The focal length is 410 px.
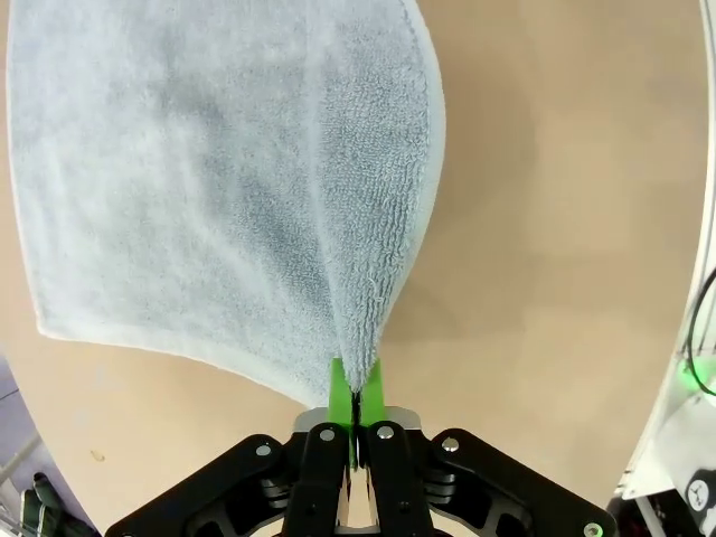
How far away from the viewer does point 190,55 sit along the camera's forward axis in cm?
19.2

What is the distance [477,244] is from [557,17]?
5.26 inches

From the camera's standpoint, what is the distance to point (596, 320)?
21.7 cm

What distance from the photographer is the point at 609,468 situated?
0.255 m

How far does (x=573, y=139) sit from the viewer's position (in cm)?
18.5

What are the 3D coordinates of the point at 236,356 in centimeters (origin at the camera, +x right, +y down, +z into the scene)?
(-7.8, 5.3, 25.6)

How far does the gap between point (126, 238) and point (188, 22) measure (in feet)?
0.463

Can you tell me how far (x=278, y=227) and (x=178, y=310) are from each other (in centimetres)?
9.4

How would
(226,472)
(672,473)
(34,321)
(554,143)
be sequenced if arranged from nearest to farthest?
(226,472), (554,143), (34,321), (672,473)

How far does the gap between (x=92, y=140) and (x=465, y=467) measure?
272mm

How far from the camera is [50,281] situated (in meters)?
0.261

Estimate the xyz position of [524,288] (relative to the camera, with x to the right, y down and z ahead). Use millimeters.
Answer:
(95, 7, 216)

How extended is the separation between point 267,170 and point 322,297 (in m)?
0.077

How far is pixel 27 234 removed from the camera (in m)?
0.250

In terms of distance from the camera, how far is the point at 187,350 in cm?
26.0

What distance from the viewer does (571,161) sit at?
0.189 meters

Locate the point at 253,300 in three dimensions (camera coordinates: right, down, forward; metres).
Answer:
(-0.062, 0.015, 0.239)

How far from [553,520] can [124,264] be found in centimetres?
27.1

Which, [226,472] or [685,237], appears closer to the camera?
[226,472]

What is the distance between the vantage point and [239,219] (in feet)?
0.724

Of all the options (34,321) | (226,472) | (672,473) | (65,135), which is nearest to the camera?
(226,472)

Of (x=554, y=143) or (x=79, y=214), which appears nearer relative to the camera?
(x=554, y=143)
